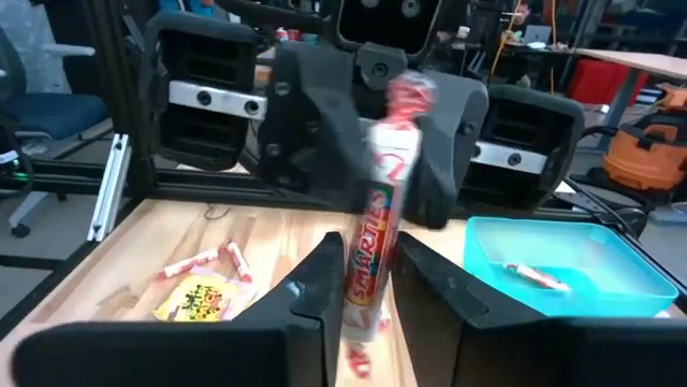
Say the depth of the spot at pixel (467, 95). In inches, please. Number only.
5.1

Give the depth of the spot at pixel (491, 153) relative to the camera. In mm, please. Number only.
154

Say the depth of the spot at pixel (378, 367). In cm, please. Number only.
32.3

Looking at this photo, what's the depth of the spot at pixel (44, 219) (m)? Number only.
1.839

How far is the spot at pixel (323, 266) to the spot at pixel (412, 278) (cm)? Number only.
2.2

